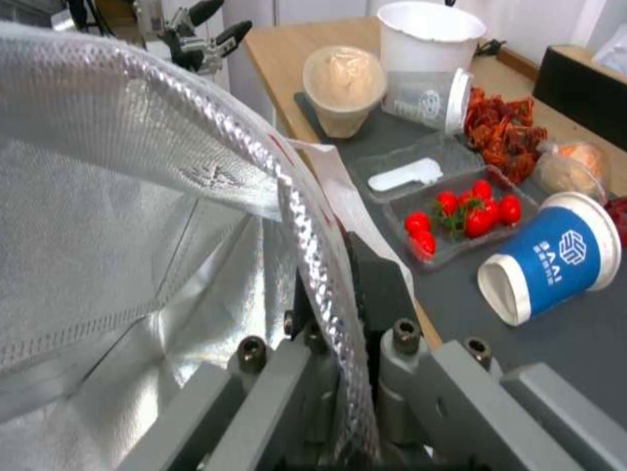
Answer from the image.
the surface at (498, 307) z-depth (cm) ... 35.4
closer to camera (the surface at (533, 199) vs the surface at (93, 236)) ... surface at (93, 236)
farther from viewpoint the surface at (384, 205) vs the surface at (469, 406) ... surface at (384, 205)
range to the surface at (575, 208) (cm) ... 34.0
the surface at (512, 218) distance from lens (cm) ... 42.6
the surface at (384, 205)–the surface at (498, 307) distance (cm) ... 16.6
real distance the surface at (533, 199) to the surface at (512, 218) (cm) ... 8.6
